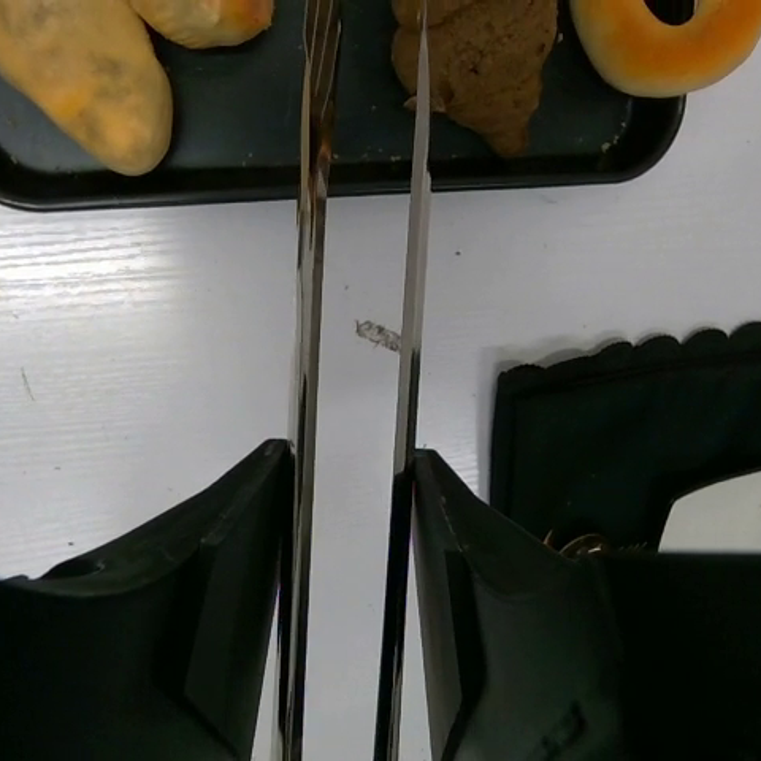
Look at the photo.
- If the doughnut switched sides relative to the gripper, would it end up on the camera's left?
A: no
B: yes
- B
- Approaching the doughnut to sweep it apart from the long tan roll: come at it from the left or right, in camera terms?
A: right
B: left
- B
- Sharing only one half of the picture, right or left, which half would mostly show the long tan roll?
A: left
B: right
- A
